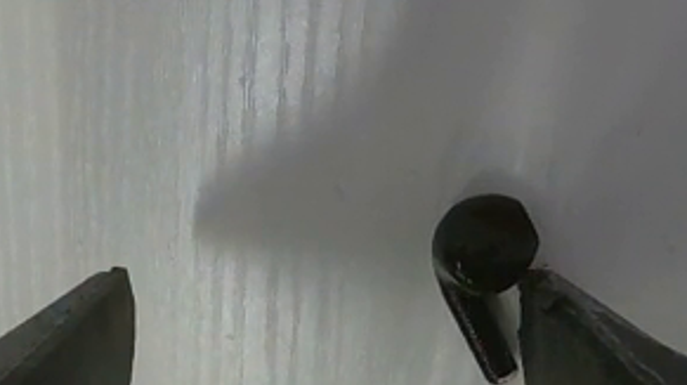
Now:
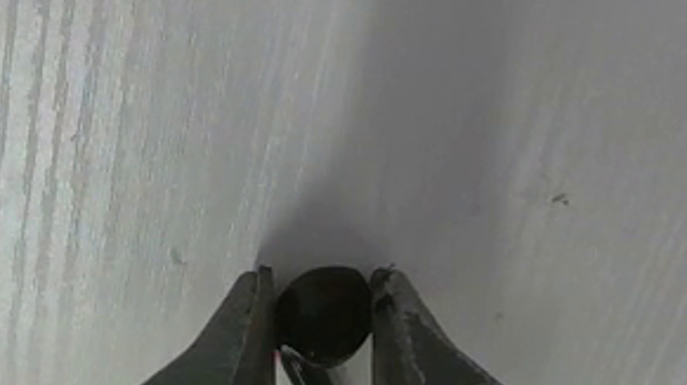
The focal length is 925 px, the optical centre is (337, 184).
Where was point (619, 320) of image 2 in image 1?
out of view
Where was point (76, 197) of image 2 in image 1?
[247, 135]
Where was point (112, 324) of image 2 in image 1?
[285, 260]
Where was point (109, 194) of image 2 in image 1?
[276, 132]
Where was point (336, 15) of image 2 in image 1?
out of view
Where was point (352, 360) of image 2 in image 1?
[520, 296]
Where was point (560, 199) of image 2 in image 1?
out of view
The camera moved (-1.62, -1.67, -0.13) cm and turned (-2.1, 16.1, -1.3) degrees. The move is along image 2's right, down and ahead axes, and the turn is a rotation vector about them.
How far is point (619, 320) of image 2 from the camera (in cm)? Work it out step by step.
Same point in image 1: out of view, so can't triangulate
Depth by eye ≈ 15.3 cm
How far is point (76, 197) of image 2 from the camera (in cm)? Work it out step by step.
Same point in image 1: (247, 135)
Lens distortion: small
Without the rotation = (247, 135) rotated by (2.1, -16.1, 1.3) degrees = (-29, 91)
Parallax in y = 91 - 197 = -106 px
Pixels from centre = 91 - 184 = -93 px
Depth = (focal length · move down - pixels from centre · move ahead) / parallax = (925 · (-1.67) - (-93) · (-0.13)) / (-106) = (-1544.75 - 12.09) / (-106) = -1556.84 / (-106) = 14.7 cm
